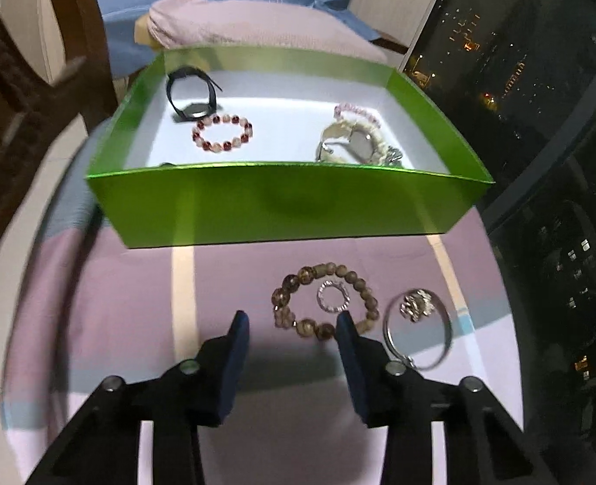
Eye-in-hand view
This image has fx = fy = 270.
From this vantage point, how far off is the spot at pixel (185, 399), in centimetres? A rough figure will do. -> 6 cm.
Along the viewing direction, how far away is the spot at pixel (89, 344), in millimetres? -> 119 mm.
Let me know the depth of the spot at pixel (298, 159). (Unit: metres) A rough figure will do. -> 0.24 m.
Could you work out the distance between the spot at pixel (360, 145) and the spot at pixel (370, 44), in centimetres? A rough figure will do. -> 27 cm.
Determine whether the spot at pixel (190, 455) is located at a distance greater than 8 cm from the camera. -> No.
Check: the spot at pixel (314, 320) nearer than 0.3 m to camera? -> Yes.
